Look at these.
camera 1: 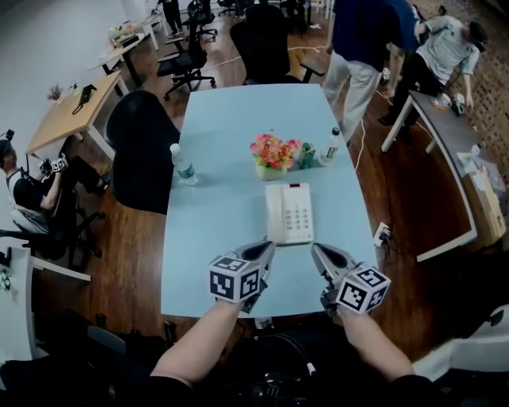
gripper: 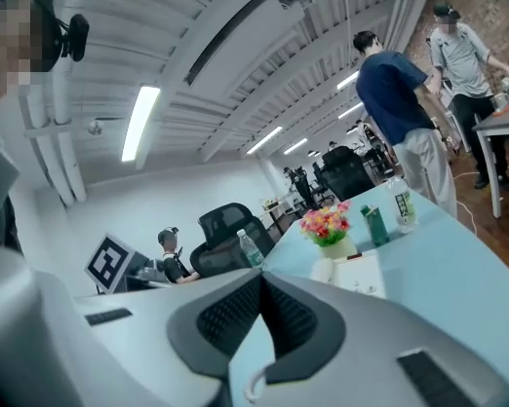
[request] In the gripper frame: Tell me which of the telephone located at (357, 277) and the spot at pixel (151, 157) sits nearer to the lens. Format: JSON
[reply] {"value": "telephone located at (357, 277)"}
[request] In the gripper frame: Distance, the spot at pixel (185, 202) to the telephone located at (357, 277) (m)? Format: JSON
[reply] {"value_m": 3.1}
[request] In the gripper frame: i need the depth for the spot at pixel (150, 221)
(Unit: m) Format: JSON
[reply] {"value_m": 2.3}
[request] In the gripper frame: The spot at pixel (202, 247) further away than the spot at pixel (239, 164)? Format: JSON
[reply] {"value": false}
